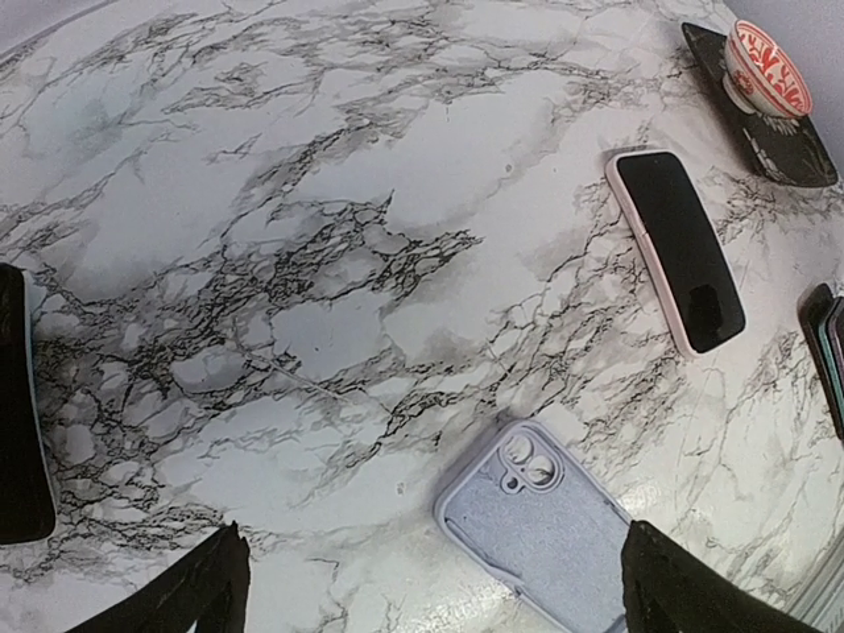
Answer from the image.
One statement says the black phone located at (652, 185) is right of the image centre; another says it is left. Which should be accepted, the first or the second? the first
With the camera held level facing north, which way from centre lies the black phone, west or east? east
